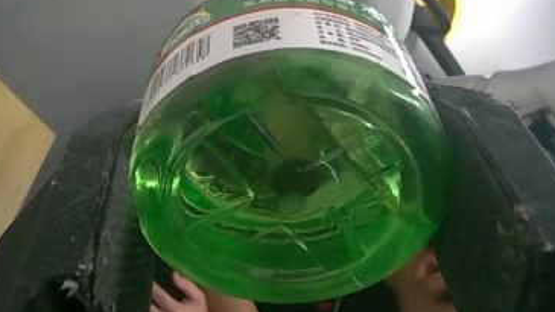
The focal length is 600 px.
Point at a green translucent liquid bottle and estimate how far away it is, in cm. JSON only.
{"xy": [289, 162], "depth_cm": 7.9}
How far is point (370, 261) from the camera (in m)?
0.085
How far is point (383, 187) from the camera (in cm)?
8.0
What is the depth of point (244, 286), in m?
0.087
